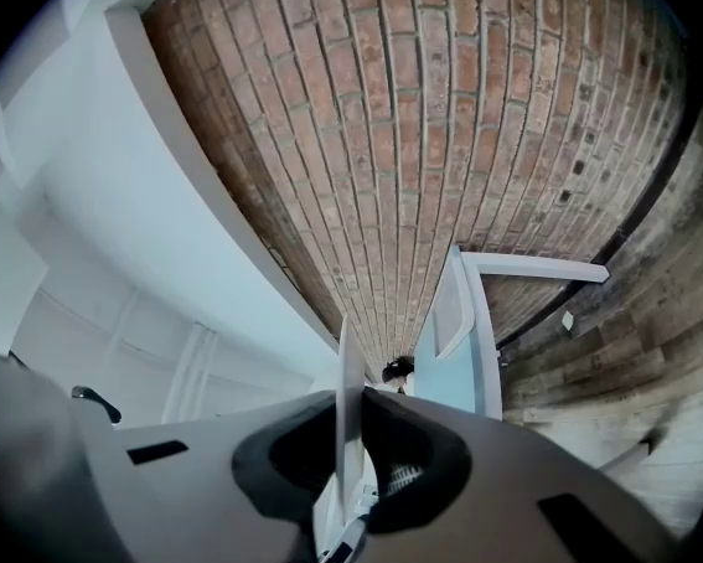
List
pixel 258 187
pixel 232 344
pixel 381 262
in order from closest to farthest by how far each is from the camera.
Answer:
pixel 258 187 → pixel 381 262 → pixel 232 344

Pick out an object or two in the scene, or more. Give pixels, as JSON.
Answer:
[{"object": "plate", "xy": [349, 392]}]

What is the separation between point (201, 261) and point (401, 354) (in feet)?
5.71

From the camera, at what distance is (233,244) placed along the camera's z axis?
549mm

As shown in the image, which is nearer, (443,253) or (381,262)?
(443,253)

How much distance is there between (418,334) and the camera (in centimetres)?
125.0

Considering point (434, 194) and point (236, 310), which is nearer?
point (434, 194)

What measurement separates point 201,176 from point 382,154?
47.1 centimetres

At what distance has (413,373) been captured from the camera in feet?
5.33

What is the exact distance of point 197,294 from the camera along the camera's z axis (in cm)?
94.6

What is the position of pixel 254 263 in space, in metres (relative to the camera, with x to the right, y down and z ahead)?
(-0.344, -0.067, 0.629)

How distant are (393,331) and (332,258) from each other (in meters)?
0.79

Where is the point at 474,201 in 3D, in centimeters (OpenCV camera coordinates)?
(33.8, -22.9, 44.6)

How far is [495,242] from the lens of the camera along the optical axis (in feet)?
1.74

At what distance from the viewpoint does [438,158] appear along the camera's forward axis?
384 mm

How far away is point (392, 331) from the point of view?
1.28m

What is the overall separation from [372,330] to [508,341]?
1.09 meters

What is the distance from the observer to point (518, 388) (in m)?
0.92
